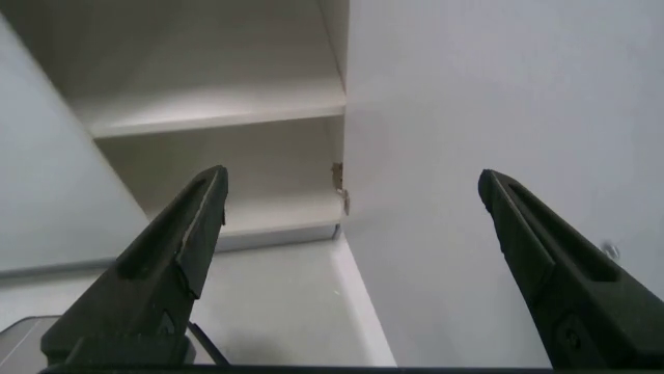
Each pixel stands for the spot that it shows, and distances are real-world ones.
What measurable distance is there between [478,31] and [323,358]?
24.79 inches

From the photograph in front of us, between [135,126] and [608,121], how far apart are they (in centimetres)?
52.7

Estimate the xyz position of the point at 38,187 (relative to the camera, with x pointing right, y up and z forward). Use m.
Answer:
(-0.467, -0.004, 0.540)

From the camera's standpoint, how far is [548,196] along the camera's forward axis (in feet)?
0.623

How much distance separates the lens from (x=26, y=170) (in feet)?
1.677

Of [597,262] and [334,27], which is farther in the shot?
[334,27]

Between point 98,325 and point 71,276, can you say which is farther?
point 71,276

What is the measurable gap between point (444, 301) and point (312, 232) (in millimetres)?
477

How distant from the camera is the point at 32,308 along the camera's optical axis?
732 mm

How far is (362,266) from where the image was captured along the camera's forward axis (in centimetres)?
63.1

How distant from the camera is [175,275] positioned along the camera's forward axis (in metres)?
0.087

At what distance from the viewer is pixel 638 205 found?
144mm

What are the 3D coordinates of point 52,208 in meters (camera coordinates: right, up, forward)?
(-0.483, -0.040, 0.584)

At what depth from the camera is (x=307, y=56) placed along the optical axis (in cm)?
59.7

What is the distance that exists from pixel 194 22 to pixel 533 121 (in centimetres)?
67.0

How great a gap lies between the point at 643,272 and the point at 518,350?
13.1 centimetres

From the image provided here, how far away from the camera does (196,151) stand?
0.824m

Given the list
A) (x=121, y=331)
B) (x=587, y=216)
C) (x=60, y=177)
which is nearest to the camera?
(x=121, y=331)

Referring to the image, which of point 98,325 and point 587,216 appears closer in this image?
point 98,325

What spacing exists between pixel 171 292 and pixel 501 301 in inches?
9.67

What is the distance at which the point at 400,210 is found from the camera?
1.322 feet

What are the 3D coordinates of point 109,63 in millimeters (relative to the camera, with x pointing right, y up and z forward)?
(-380, 207, 579)

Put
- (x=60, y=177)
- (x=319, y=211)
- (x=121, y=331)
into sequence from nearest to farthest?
1. (x=121, y=331)
2. (x=60, y=177)
3. (x=319, y=211)
